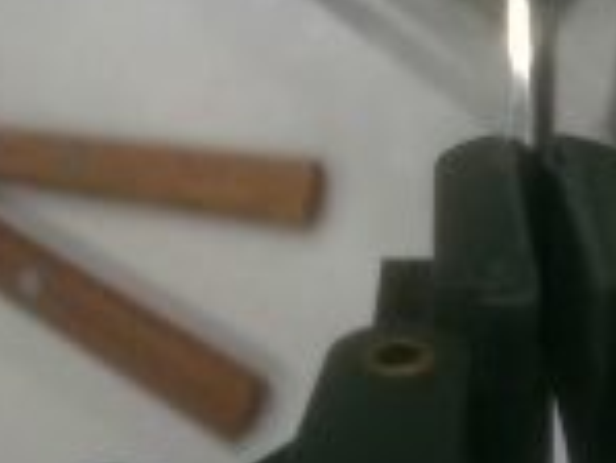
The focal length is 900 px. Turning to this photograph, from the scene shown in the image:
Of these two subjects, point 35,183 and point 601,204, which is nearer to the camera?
point 601,204

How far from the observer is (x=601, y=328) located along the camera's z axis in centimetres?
7.0

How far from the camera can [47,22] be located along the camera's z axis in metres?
0.256

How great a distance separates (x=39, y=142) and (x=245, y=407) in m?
0.085

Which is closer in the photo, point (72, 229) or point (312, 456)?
point (312, 456)

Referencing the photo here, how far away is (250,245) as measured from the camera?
0.227m

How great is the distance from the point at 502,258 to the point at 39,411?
0.590 ft

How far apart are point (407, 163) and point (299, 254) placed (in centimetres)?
3.4

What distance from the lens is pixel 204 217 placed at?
23.2 cm

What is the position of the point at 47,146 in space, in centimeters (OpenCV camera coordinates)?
(-6.3, -2.2, 23.3)

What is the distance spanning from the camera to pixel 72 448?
22.8cm

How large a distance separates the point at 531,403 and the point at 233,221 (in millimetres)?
161

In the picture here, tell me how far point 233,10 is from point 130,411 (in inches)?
4.12

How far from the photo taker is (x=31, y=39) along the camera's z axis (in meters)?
0.256

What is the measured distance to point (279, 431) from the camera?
21.6 cm

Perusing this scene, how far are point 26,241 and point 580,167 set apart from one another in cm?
17.1

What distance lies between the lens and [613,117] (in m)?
0.210

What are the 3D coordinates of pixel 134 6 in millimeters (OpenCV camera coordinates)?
(-46, -62, 250)

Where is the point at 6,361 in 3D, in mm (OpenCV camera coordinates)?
(-72, 31, 237)

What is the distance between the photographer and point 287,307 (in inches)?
8.74

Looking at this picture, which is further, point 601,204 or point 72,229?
point 72,229
